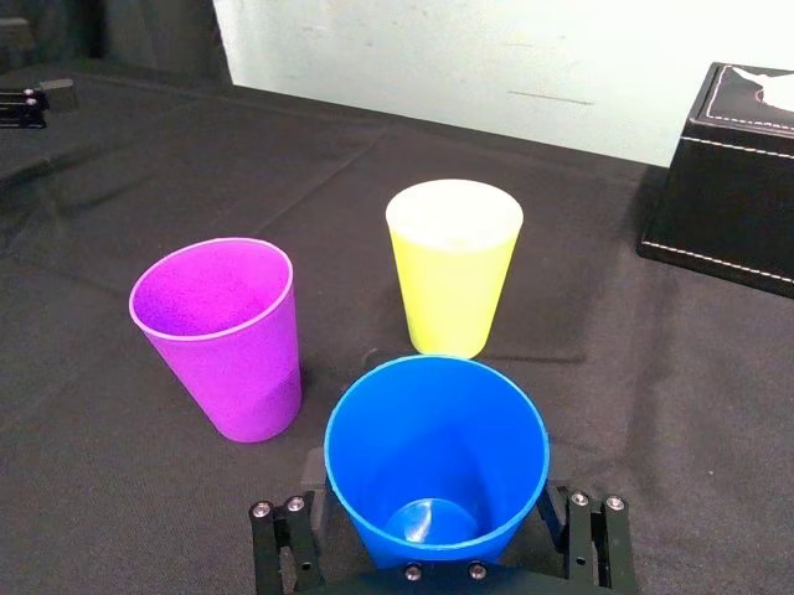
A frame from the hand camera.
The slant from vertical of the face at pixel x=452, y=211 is 14 deg.
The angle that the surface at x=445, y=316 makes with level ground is 84 deg.
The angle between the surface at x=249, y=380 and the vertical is 8 deg.
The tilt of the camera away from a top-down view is 49 deg.
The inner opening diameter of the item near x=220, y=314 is 6 centimetres.
